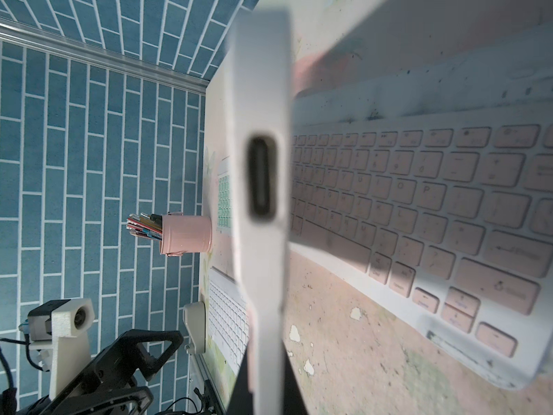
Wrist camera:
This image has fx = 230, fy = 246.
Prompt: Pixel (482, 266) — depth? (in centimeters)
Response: about 13.0 centimeters

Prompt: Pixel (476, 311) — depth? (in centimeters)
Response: about 13.1 centimeters

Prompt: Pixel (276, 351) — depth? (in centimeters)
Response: about 6.1 centimeters

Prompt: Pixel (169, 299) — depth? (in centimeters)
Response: about 67.9 centimeters

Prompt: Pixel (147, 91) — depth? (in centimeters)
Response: about 63.9 centimeters

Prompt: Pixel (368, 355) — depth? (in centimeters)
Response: about 18.9 centimeters

